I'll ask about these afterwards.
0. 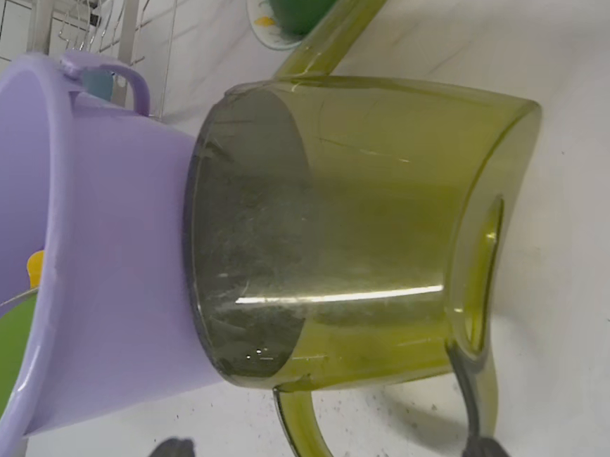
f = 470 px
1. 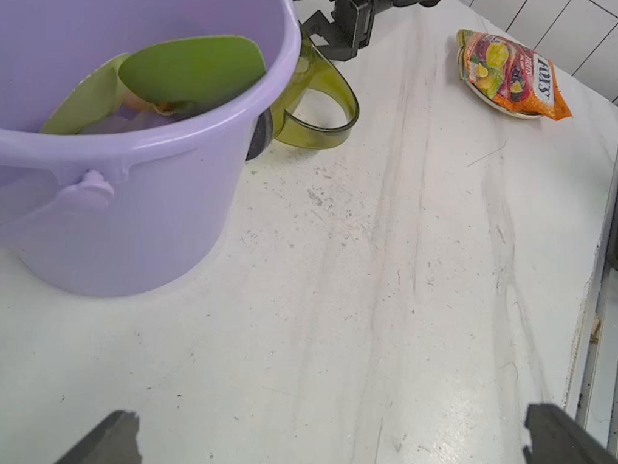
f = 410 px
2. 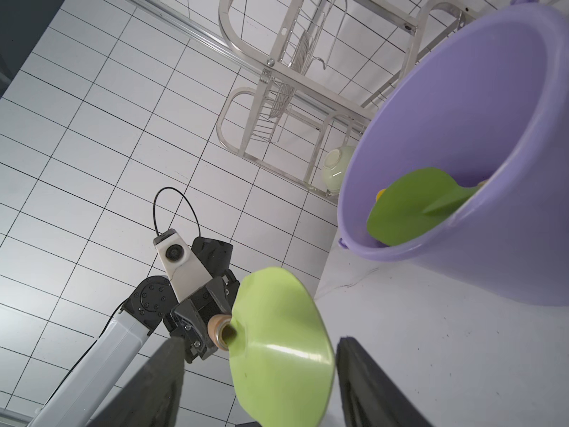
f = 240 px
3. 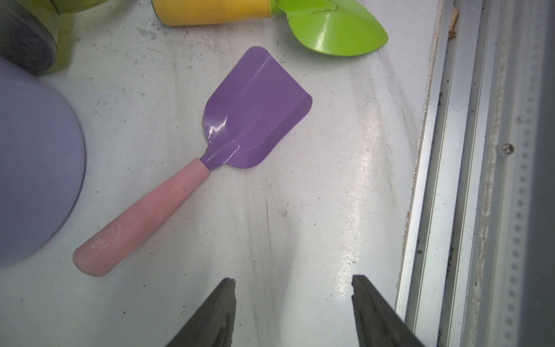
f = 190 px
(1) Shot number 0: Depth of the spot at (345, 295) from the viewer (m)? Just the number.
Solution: 0.204
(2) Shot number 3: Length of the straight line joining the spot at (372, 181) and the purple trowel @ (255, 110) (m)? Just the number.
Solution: 0.119
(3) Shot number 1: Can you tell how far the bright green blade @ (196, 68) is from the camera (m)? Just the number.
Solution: 0.227
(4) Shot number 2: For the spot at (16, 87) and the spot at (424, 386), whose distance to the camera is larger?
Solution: spot at (16, 87)
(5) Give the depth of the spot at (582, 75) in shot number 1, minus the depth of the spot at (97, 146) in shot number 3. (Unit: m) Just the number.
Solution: 0.507
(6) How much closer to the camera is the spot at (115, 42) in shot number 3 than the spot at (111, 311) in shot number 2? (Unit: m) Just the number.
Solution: 0.401
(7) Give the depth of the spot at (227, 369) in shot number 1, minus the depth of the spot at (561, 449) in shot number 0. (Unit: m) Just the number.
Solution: 0.078
